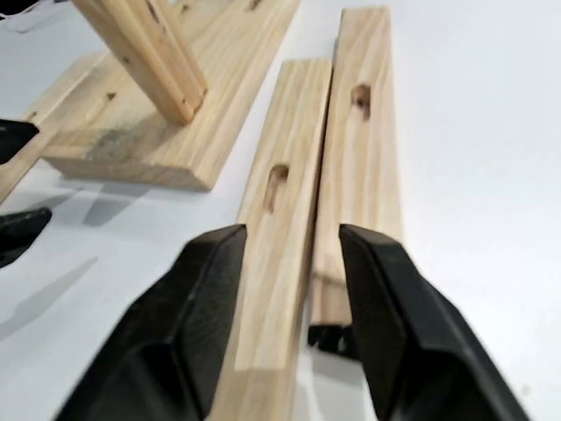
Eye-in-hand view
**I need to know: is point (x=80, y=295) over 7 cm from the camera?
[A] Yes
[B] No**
A

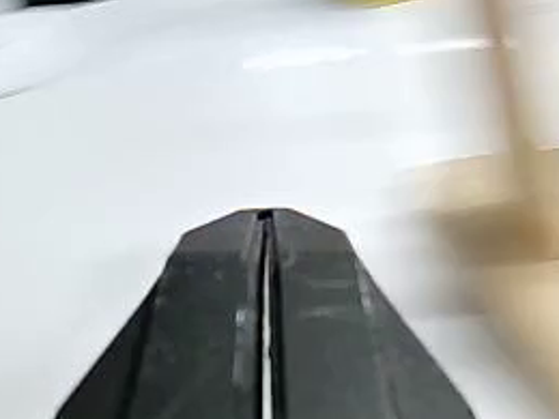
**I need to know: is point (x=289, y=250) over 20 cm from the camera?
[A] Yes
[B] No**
B

